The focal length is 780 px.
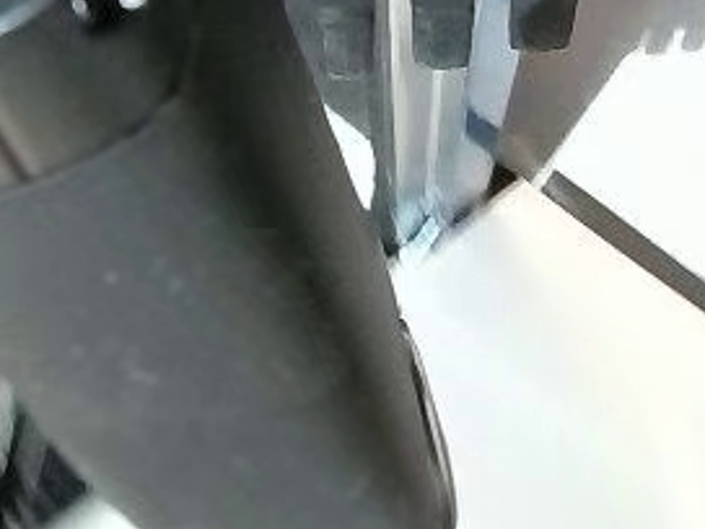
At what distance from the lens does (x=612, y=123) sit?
0.738 metres

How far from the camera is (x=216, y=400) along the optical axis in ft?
0.215

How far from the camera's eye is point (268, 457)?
0.235ft

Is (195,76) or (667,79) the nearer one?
(195,76)

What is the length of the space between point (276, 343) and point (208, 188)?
0.016m

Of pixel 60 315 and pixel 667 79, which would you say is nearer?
pixel 60 315

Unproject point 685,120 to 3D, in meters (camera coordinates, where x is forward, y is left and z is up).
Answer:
(0.705, -0.309, 0.135)

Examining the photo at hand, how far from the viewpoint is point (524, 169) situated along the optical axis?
31.45 inches

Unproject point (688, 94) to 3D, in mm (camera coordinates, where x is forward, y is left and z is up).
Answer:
(697, -309, 157)

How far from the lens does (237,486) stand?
0.074 metres

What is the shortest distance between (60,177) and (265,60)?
0.017 meters

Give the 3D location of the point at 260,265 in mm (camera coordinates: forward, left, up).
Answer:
(60, 7, 0)

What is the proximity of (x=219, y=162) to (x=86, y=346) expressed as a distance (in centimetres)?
1.8

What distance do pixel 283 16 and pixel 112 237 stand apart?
2.2 centimetres

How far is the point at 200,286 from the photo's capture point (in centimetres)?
5.8

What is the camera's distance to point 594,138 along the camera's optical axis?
2.465 feet

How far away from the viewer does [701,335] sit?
2.394 feet

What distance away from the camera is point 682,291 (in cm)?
75.2
